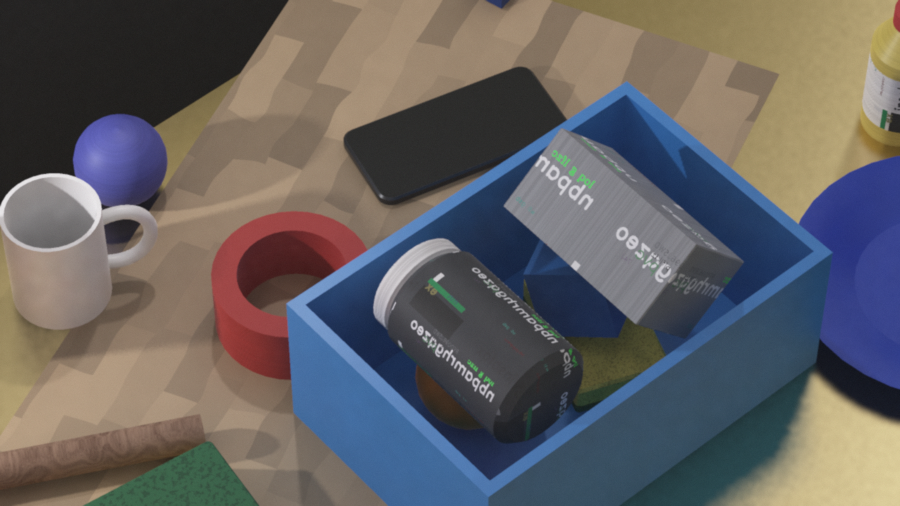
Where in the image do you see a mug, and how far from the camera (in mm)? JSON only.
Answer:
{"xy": [64, 249], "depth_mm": 2076}

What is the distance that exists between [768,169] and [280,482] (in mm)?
440

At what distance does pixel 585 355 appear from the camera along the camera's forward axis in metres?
2.092

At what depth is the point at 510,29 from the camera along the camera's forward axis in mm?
2321

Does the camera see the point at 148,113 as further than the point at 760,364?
Yes

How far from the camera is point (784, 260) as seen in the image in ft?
6.780

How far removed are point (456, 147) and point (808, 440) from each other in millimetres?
348

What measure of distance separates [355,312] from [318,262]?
11.4cm

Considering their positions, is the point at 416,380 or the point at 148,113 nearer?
the point at 416,380

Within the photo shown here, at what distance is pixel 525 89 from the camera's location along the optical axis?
7.451ft

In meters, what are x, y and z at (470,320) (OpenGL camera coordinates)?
(0.013, -0.043, -1.954)

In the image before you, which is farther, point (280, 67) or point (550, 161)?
point (280, 67)

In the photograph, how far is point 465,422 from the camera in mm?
2046

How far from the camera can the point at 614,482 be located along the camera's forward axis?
2.020m

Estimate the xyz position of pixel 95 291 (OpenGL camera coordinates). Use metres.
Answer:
(-0.244, -0.026, -2.129)

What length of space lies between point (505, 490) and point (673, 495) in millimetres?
178

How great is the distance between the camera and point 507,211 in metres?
2.106

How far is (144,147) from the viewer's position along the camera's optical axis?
2.168 meters

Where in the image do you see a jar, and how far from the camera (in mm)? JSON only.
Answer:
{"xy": [478, 341], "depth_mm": 1947}
